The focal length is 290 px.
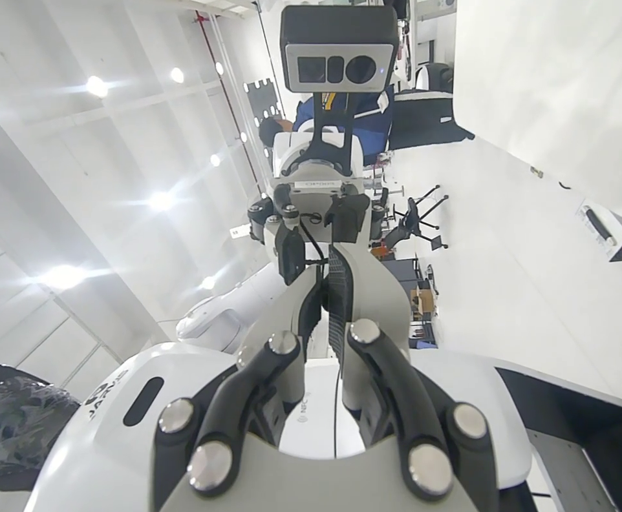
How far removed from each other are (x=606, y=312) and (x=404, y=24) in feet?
4.938

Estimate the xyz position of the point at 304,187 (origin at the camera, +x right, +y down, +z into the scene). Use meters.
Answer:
(-0.004, -0.049, 0.208)

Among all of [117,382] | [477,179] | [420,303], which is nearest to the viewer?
[117,382]

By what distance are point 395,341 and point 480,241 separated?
8.619ft

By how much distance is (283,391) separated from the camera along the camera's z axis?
0.268 ft

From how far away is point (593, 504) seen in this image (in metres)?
0.408

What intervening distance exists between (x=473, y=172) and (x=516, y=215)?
2.510 ft

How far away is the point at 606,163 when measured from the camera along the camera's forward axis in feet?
0.736

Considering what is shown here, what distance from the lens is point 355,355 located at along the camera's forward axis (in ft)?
0.273

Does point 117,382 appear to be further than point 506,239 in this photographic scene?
No

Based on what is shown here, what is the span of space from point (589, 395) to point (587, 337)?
1.138m

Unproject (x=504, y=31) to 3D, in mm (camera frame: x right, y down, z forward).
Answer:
(247, -286, 364)

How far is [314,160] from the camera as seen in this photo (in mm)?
254

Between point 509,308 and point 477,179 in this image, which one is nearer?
point 509,308

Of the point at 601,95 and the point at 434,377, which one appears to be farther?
the point at 434,377

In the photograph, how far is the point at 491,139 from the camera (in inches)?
16.69

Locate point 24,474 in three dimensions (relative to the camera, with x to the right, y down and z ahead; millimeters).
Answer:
(-444, 341, 459)

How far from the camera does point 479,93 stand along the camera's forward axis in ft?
1.487

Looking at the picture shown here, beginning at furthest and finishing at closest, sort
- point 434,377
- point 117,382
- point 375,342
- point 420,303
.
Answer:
point 420,303 → point 117,382 → point 434,377 → point 375,342

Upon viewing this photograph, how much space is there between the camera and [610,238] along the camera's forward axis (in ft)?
3.047

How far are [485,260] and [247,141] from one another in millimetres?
6247

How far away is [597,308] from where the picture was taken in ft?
3.726

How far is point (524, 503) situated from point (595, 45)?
1.371ft
